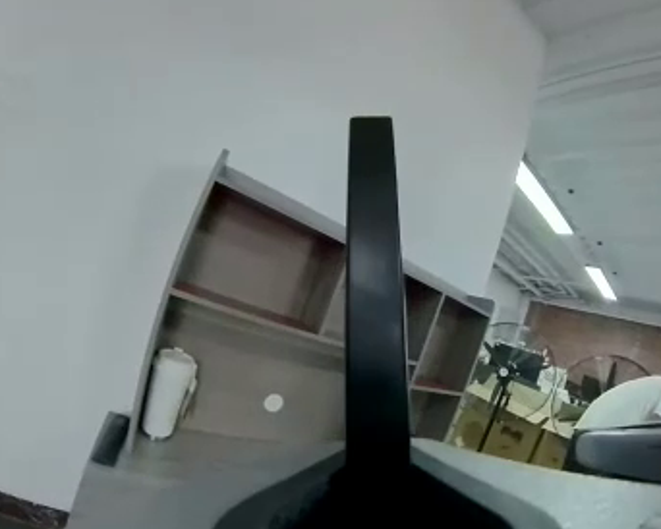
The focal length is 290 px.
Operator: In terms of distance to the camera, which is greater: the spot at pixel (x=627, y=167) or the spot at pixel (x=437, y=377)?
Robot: the spot at pixel (x=627, y=167)
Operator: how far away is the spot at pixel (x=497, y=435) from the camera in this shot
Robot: 2.00 m
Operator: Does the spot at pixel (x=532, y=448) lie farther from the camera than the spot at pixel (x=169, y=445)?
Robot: yes
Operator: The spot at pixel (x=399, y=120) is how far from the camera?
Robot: 0.81 m
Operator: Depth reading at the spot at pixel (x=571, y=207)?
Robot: 2.50 m
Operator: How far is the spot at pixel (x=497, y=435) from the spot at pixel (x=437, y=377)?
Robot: 1.86 m
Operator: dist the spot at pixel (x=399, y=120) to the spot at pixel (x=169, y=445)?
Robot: 1.02 m
